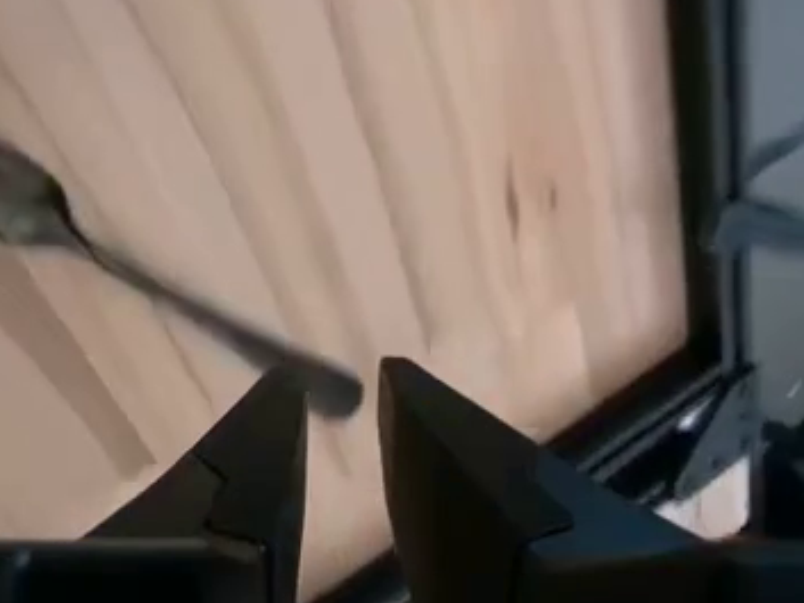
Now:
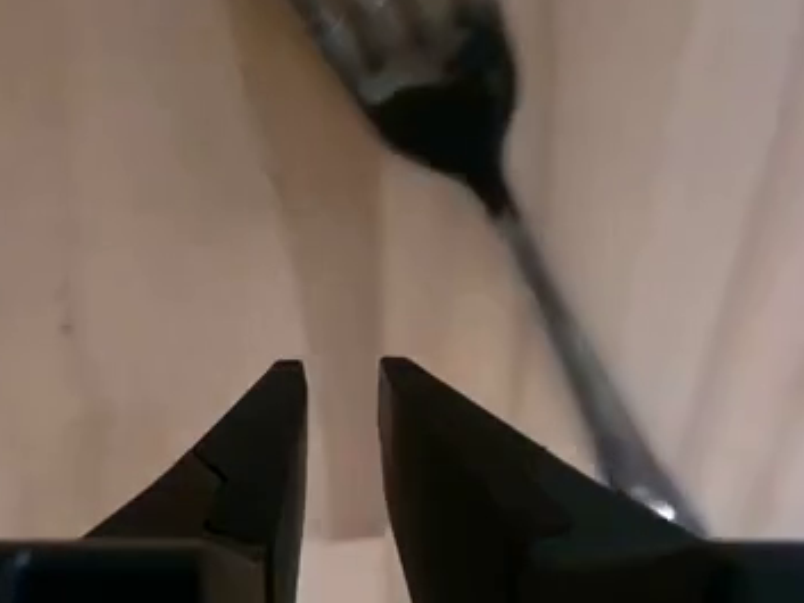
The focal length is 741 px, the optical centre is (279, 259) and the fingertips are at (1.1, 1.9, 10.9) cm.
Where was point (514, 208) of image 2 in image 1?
[102, 251]
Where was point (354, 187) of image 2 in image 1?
[16, 280]
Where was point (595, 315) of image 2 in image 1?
[186, 279]
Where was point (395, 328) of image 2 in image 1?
[85, 345]
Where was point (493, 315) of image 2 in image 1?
[131, 311]
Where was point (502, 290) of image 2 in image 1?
[127, 296]
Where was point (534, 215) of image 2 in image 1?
[115, 249]
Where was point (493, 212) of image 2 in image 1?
[94, 260]
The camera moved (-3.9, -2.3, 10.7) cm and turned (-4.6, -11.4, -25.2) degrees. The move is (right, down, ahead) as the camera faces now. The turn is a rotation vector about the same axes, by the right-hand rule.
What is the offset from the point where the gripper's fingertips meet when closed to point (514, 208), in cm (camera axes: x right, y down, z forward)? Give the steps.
In image 1: (102, 251)
Lens distortion: small
Without the rotation = (102, 251) rotated by (4.6, 11.4, 25.2) degrees = (280, 152)
Disparity in x = 280 − 514 = -234 px
Pixels from centre = 280 − 279 = 1 px
Depth = (focal length × move right − pixels from centre × move ahead) / disparity = (741 × (-3.9) − 1 × 10.7) / (-234) = (-2889.9 − 10.7) / (-234) = -2900.6 / (-234) = 12.4 cm
Right of the camera = (x − centre x) × depth / focal length = (514 − 279) × 12.4 / 741 = 3.9 cm
Down from the camera = (y − centre y) × depth / focal length = (208 − 259) × 12.4 / 741 = -0.9 cm
From the fingertips = (right, down, depth) − fingertips = (3.9, -0.9, 12.4) − (1.1, 1.9, 10.9) = (2.8, -2.8, 1.5) cm
Would closing now pinch that exact spot? no
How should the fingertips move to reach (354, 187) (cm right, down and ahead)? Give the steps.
In image 1: (16, 280)
Lens distortion: small
Without the rotation = (16, 280) rotated by (4.6, 11.4, 25.2) degrees = (195, 144)
Disparity in x = 195 − 354 = -159 px
Pixels from centre = 195 − 279 = -84 px
Depth = (focal length × move right − pixels from centre × move ahead) / disparity = (741 × (-3.9) − (-84) × 10.7) / (-159) = (-2889.9 − (-898.8)) / (-159) = -1991.1 / (-159) = 12.5 cm
Right of the camera = (x − centre x) × depth / focal length = (354 − 279) × 12.5 / 741 = 1.3 cm
Down from the camera = (y − centre y) × depth / focal length = (187 − 259) × 12.5 / 741 = -1.2 cm
From the fingertips = (right, down, depth) − fingertips = (1.3, -1.2, 12.5) − (1.1, 1.9, 10.9) = (0.2, -3.1, 1.6) cm
Would closing now pinch that exact spot? no
